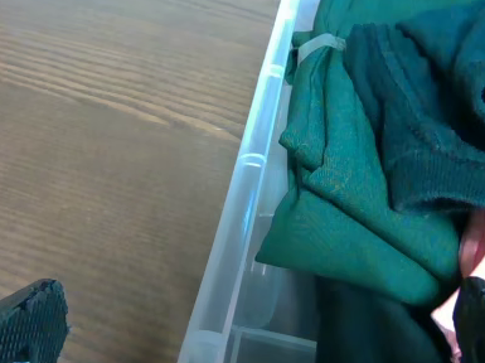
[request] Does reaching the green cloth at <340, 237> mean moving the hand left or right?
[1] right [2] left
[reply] 1
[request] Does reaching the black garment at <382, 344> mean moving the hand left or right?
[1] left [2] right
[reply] 2
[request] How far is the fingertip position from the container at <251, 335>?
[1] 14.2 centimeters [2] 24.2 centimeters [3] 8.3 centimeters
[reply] 1
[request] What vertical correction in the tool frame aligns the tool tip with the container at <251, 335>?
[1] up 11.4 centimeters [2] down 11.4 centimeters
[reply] 2
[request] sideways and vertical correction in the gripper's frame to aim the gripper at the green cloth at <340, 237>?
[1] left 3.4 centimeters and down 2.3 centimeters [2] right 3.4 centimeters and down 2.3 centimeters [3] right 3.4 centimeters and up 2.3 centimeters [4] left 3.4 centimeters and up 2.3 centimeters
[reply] 2
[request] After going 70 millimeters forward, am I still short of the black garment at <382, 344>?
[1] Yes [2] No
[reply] 2
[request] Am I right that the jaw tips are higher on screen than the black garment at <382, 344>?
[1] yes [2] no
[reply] 1
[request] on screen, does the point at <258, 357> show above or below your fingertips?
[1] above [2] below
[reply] 2
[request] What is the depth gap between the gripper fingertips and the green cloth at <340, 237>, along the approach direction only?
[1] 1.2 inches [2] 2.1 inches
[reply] 2
